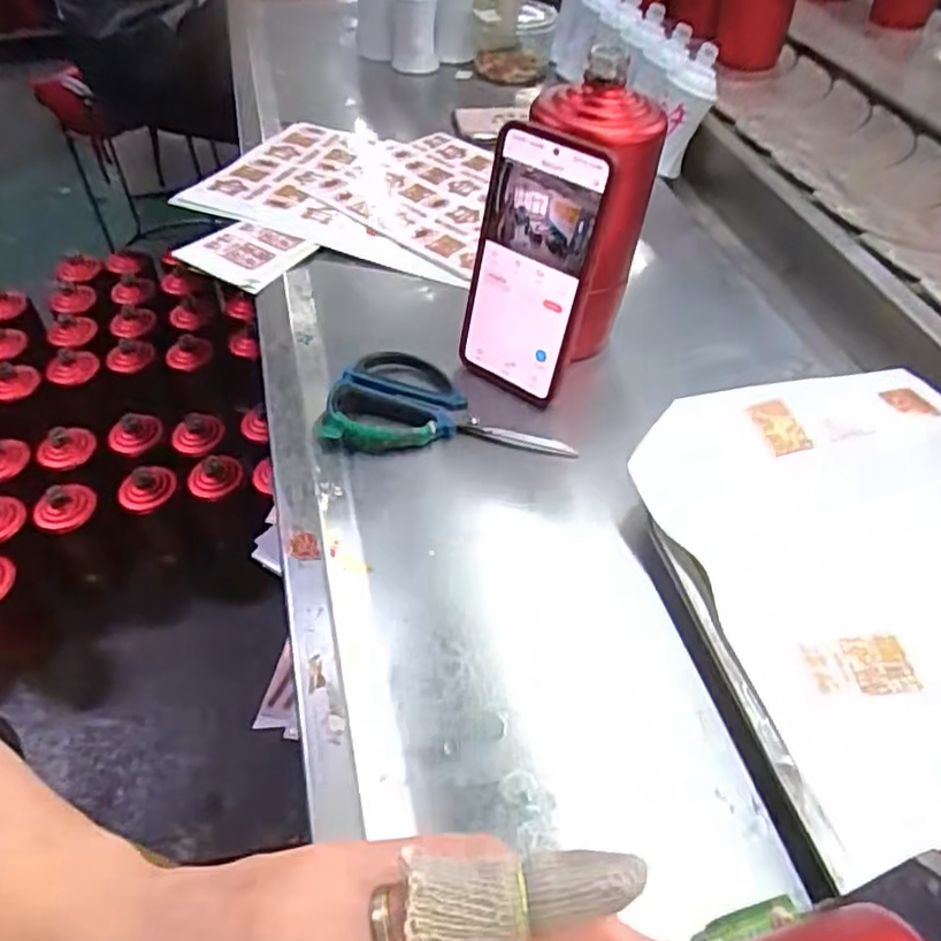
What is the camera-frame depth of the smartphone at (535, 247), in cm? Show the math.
Edge pixels: (561, 135), (500, 387)
Real size across the view ≈ 16.9 cm
Size in pixels = √((561 - 500)² + (387 - 135)²) = 259 px
Focal length ≈ 740 px
Distance from the camera = focal length · real size / size in pixels = 740 · 16.9 / 259 = 48.3 cm
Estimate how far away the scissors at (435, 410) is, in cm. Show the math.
Edge pixels: (321, 441), (572, 447)
Real size across the view ≈ 17.0 cm
Size in pixels = √((572 - 321)² + (447 - 441)²) = 251 px
Distance from the camera = focal length · real size / size in pixels = 740 · 17.0 / 251 = 50.1 cm
